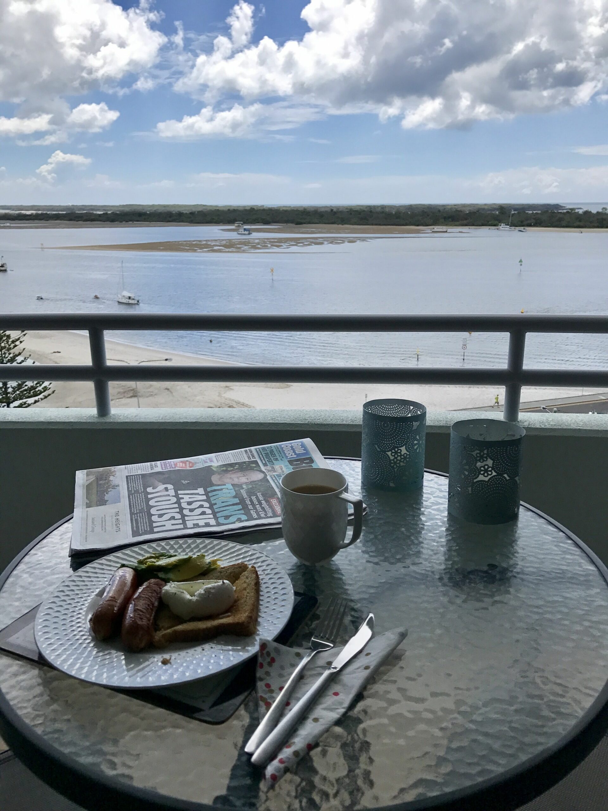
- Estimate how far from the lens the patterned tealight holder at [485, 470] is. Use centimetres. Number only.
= 104
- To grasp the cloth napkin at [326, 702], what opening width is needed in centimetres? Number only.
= 10
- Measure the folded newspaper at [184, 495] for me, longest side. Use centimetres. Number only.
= 36
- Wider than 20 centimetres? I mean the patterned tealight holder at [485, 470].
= no
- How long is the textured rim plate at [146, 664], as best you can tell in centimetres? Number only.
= 25
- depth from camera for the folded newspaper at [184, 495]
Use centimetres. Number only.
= 114
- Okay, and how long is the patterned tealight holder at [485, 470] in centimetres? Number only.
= 14
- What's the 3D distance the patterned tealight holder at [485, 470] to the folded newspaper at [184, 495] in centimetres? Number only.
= 42
